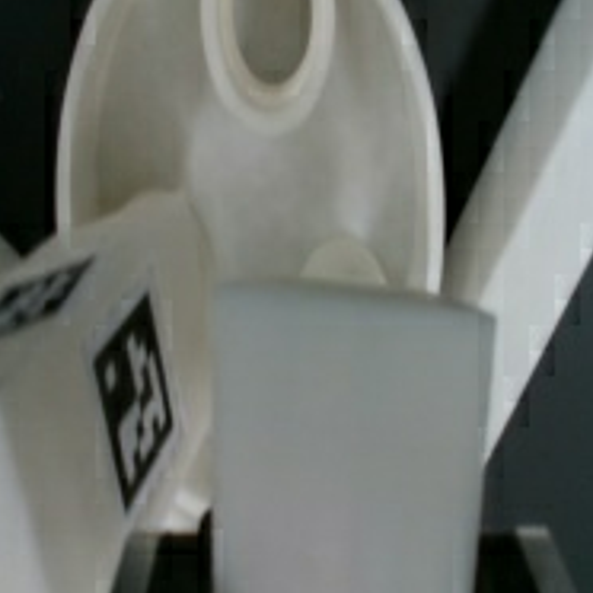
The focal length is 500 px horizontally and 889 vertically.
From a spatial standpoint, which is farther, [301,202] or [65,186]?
[301,202]

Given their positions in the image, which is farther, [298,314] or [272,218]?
[272,218]

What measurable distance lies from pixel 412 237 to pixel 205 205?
62 mm

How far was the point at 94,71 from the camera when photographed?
0.130 m

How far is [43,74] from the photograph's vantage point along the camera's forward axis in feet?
0.500

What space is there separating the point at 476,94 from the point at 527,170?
27mm

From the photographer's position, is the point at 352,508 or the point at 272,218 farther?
the point at 272,218

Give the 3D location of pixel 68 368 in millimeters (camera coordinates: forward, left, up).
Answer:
(84, 37, -7)

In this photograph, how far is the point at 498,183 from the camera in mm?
143

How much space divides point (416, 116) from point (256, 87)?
1.74 inches

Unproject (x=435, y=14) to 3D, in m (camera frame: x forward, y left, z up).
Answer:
(0.149, -0.041, 0.047)

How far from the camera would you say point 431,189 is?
137mm

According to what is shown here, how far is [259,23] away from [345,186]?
3.6 centimetres

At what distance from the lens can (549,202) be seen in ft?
0.422

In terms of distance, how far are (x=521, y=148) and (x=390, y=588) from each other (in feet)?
0.314

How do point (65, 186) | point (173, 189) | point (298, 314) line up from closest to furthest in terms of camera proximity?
point (298, 314), point (65, 186), point (173, 189)

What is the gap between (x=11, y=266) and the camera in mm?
153

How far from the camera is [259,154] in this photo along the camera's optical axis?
14.8cm

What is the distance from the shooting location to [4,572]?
75 millimetres

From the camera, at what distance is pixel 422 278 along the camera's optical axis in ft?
0.469

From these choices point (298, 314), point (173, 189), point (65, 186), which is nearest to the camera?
point (298, 314)

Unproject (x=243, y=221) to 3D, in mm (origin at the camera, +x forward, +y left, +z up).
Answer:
(152, 16, 13)

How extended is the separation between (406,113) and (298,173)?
1.29 inches
